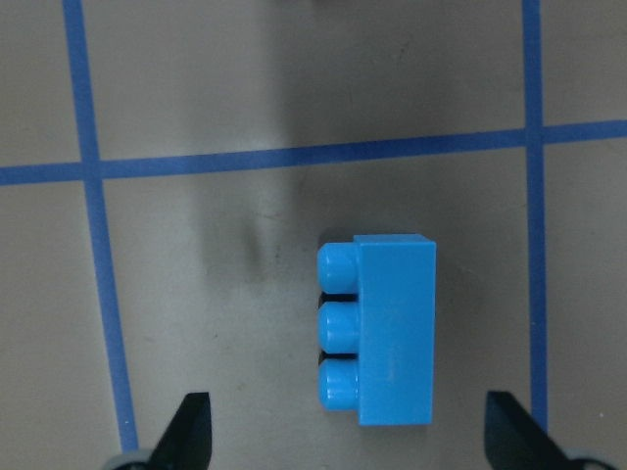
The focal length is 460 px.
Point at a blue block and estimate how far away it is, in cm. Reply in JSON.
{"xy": [386, 327], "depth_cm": 21.7}
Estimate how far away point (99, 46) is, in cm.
22.7
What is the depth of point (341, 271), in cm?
21.9
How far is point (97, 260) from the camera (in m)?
0.245
